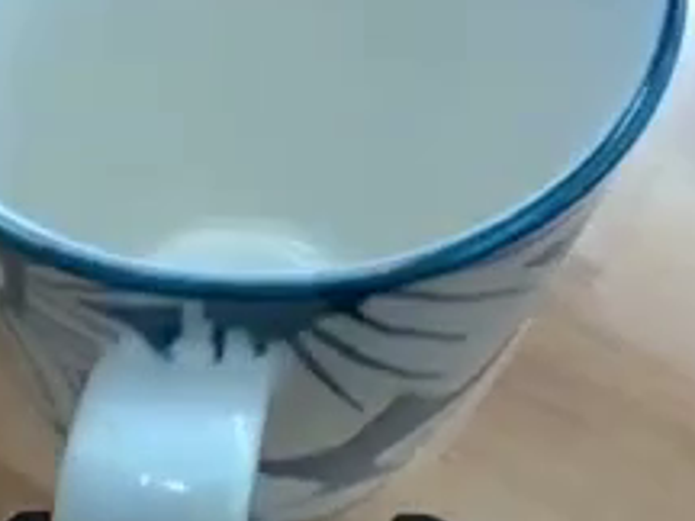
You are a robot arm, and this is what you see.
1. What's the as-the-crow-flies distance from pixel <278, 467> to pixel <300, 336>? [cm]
2.1cm.
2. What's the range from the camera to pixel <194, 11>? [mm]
144mm.
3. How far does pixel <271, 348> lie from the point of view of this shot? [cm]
9.8cm.
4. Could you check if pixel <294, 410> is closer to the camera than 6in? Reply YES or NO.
YES.
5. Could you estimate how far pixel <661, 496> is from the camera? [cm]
20.1cm.
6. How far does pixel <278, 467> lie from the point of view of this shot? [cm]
11.2cm.
